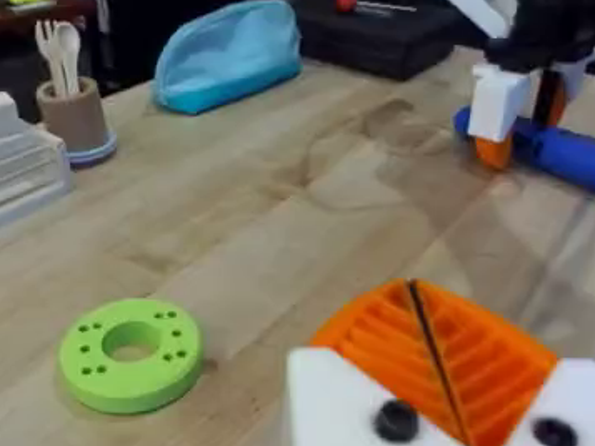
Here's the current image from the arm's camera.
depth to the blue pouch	28.5 inches
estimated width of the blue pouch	3.8 inches
